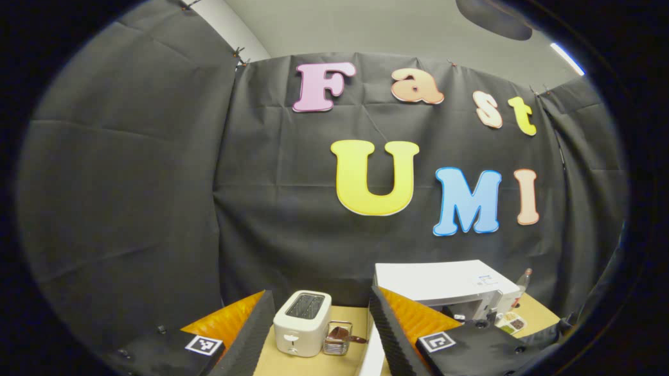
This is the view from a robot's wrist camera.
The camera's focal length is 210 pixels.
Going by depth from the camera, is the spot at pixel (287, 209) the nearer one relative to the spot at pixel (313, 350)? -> No.
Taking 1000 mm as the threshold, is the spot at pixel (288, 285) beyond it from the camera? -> No.
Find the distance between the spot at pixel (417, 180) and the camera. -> Roughly 781 mm.
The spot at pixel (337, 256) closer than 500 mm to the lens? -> No.
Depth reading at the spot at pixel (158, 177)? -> Roughly 487 mm.
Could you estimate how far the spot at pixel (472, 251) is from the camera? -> Roughly 735 mm.
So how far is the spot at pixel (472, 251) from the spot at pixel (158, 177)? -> Roughly 1279 mm.
